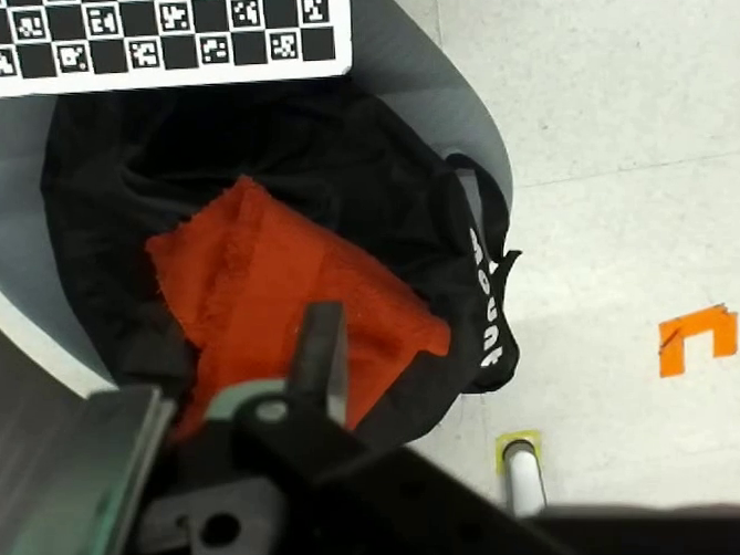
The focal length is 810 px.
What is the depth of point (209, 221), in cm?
60.2
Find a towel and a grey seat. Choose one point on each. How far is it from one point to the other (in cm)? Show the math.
Towel: pixel (260, 265), depth ≈ 59.5 cm
Grey seat: pixel (1, 200), depth ≈ 76.5 cm
Offset across the image ≈ 28.4 cm
Depth offset = 76.5 - 59.5 = 17.0 cm
Straight-line distance = √(offset across the image² + depth offset²) = √(28.4² + 17.0²) = 33.1 cm
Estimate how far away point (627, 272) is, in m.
1.504
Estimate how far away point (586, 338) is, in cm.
154.4
